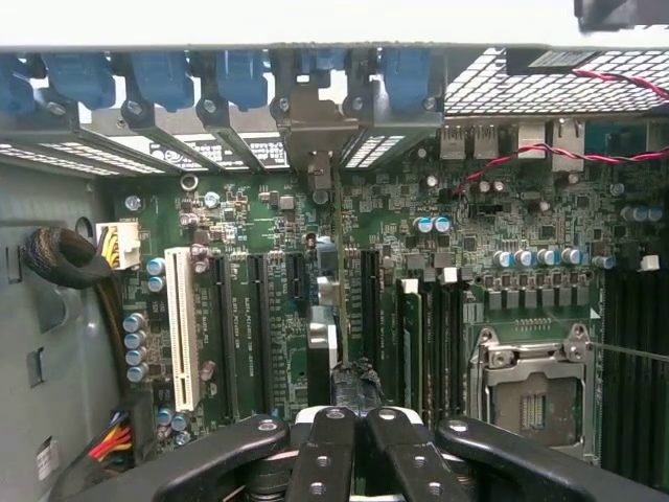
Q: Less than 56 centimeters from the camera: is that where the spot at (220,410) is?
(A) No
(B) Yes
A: (B)
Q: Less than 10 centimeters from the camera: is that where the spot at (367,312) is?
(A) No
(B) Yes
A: (A)
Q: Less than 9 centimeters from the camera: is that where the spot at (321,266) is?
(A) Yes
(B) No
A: (B)
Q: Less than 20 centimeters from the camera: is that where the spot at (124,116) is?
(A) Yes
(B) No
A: (A)
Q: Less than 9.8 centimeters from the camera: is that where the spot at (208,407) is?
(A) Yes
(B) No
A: (B)
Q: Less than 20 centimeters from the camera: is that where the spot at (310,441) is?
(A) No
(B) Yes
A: (B)
